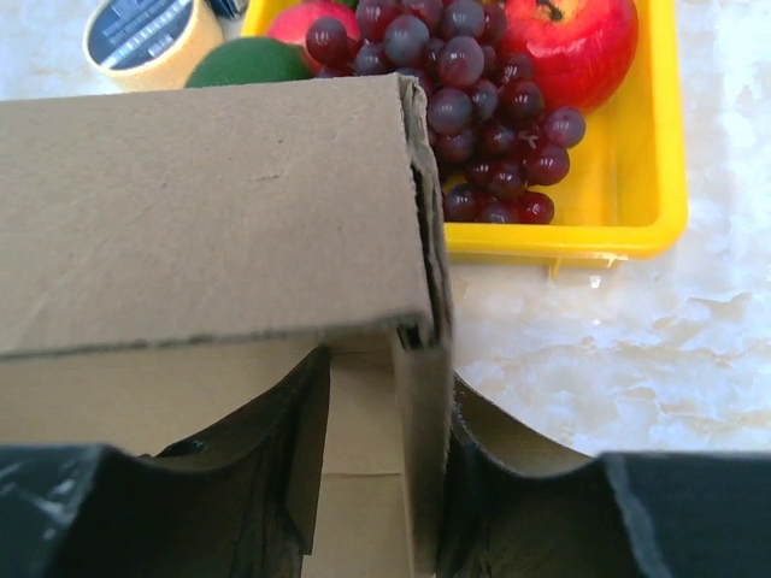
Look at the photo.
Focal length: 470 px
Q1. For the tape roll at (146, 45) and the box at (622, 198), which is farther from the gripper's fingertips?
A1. the tape roll

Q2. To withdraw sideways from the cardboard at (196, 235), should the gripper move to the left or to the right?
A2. right

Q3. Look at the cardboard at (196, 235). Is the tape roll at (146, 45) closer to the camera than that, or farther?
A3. farther

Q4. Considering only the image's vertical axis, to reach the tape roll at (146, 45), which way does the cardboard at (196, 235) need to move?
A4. up

